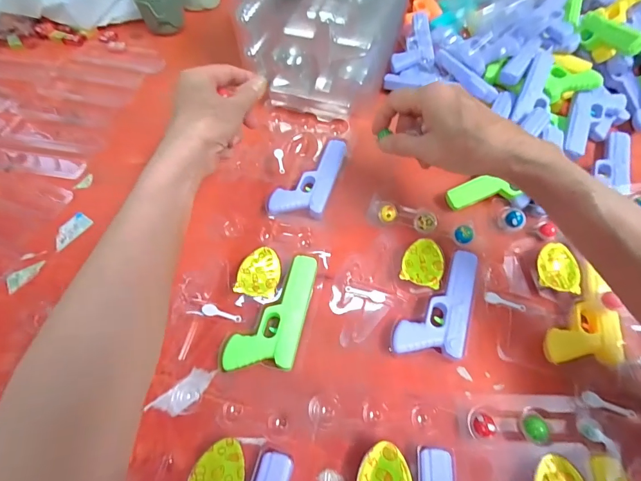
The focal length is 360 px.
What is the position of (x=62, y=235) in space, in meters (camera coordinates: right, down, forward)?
(-0.282, -0.006, 0.405)

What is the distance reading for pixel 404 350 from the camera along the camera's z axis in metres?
0.315

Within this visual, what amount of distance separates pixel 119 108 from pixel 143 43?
148mm

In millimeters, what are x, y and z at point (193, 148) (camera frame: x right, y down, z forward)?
(-98, -71, 285)

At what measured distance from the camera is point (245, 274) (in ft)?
1.147

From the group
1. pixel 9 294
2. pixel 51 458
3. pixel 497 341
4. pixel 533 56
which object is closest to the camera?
pixel 51 458

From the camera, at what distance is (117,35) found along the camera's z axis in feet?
1.902

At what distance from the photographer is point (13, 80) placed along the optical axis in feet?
1.758

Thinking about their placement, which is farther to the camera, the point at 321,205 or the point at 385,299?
the point at 321,205

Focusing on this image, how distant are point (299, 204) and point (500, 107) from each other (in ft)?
0.920

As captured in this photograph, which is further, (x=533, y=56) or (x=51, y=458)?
(x=533, y=56)

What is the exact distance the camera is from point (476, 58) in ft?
1.543

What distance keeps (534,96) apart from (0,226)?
2.089 feet

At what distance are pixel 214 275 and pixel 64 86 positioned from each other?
39.7 centimetres

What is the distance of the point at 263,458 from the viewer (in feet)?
0.904

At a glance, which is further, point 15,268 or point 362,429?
point 15,268

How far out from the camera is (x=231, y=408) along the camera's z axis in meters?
0.304

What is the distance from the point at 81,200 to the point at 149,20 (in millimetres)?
321

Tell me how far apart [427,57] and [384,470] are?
488 mm

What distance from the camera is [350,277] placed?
35.6cm

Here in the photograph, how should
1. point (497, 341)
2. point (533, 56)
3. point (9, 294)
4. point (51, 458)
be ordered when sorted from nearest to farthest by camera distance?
point (51, 458) → point (497, 341) → point (9, 294) → point (533, 56)

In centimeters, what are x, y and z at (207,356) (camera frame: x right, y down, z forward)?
(-10.2, 10.5, 33.0)

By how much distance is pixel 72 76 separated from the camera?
21.10 inches
